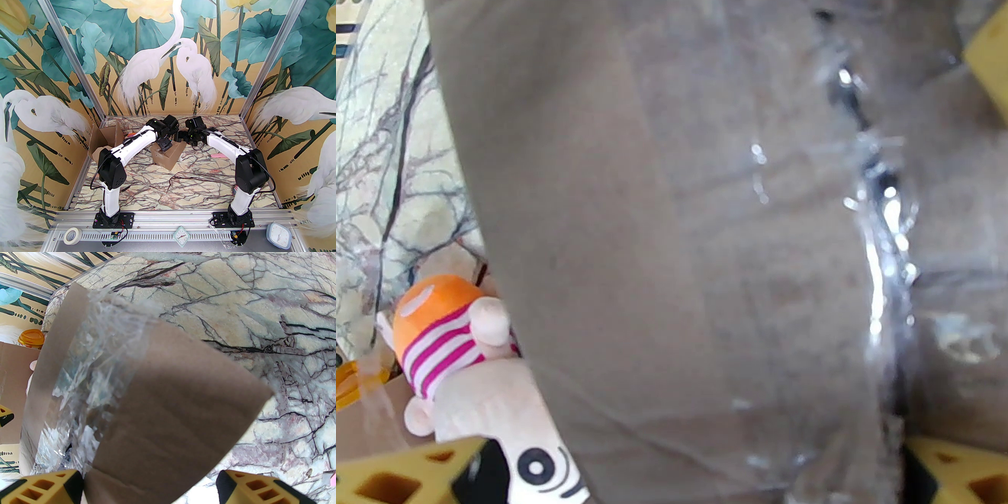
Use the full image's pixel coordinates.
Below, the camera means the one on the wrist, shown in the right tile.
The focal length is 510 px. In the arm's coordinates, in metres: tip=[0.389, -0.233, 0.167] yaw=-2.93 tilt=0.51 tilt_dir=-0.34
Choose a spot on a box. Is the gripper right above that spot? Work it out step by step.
Box: at (634, 185)
Where the gripper would land: (668, 452)
Error right in the image ~ -0.003 m
Error up in the image ~ 0.053 m
Image right, in the arm's axes = (cos(yaw), sin(yaw)) = (cos(-2.93), sin(-2.93)) = (-0.978, -0.210)
Image up, in the arm's axes = (-sin(yaw), cos(yaw)) = (0.210, -0.978)
Move = error right * image right + error up * image up = -0.003 * (-0.978, -0.210) + 0.053 * (0.210, -0.978) = (0.014, -0.051) m
Goal = tip + move = (0.389, -0.233) + (0.014, -0.051) = (0.403, -0.284) m
Distance to move = sqrt(0.014**2 + (-0.051)**2) = 0.053 m
Lined up (within 0.02 m)? 0.053 >= 0.02, so no
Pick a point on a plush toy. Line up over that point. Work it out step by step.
Plush toy: at (466, 375)
Where the gripper would land: (668, 452)
Error right in the image ~ -0.171 m
Error up in the image ~ -0.078 m (measured in the arm's xy plane; from this camera angle, the point appears above the landing spot)
Image right, in the arm's axes = (cos(yaw), sin(yaw)) = (cos(-2.93), sin(-2.93)) = (-0.978, -0.210)
Image up, in the arm's axes = (-sin(yaw), cos(yaw)) = (0.210, -0.978)
Move = error right * image right + error up * image up = -0.171 * (-0.978, -0.210) + (-0.078) * (0.210, -0.978) = (0.151, 0.112) m
Goal = tip + move = (0.389, -0.233) + (0.151, 0.112) = (0.540, -0.121) m
Distance to move = sqrt(0.151**2 + 0.112**2) = 0.188 m
Lined up before the move (within 0.02 m)? 0.188 >= 0.02, so no
